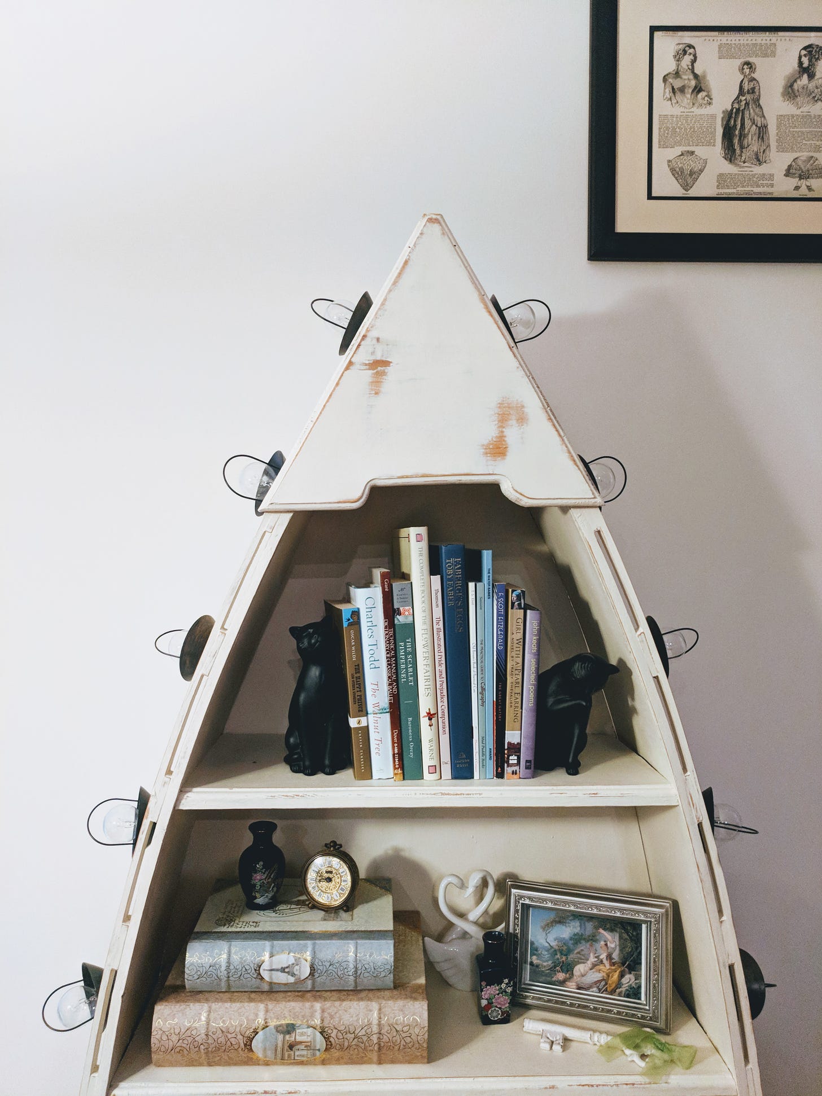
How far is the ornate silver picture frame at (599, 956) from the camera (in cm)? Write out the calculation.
Endpoints: (508, 947), (671, 947)
Actual size ≈ 22.7 cm
Apparent size = 671 - 508 = 163 px
Focal length ≈ 710 px
Depth = focal length · actual size / apparent size = 710 · 22.7 / 163 = 98.9 cm
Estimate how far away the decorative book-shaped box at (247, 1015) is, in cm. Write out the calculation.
Endpoints: (154, 1006), (428, 1003)
Actual size ≈ 34.8 cm
Apparent size = √((428 - 154)² + (1006 - 1003)²) = 274 px
Depth = focal length · actual size / apparent size = 710 · 34.8 / 274 = 90.2 cm
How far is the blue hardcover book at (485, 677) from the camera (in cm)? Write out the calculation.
Endpoints: (478, 549), (489, 778)
Actual size ≈ 30.7 cm
Apparent size = √((489 - 478)² + (778 - 549)²) = 229 px
Depth = focal length · actual size / apparent size = 710 · 30.7 / 229 = 95.2 cm
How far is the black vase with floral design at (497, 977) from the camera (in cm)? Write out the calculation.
Endpoints: (492, 930), (498, 1023)
Actual size ≈ 12.8 cm
Apparent size = √((498 - 492)² + (1023 - 930)²) = 93 px
Depth = focal length · actual size / apparent size = 710 · 12.8 / 93 = 97.7 cm
